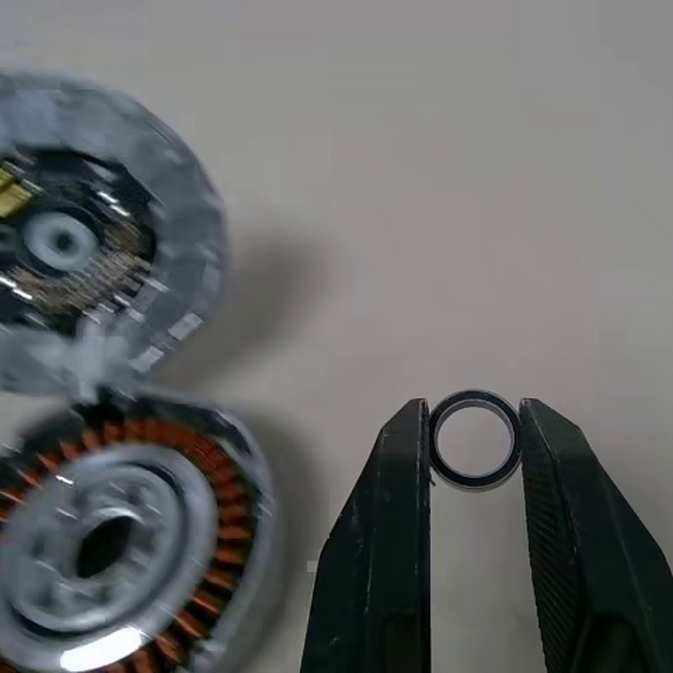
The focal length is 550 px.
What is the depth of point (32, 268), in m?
0.15
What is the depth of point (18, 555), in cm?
12.8
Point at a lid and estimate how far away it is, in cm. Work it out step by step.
Location: (100, 237)
Endpoints: (98, 87), (98, 387)
Apparent size = 387 − 87 = 300 px
Physical size ≈ 7.8 cm
Distance = focal length × physical size / apparent size = 550 × 7.8 / 300 = 14.3 cm
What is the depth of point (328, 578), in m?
0.07
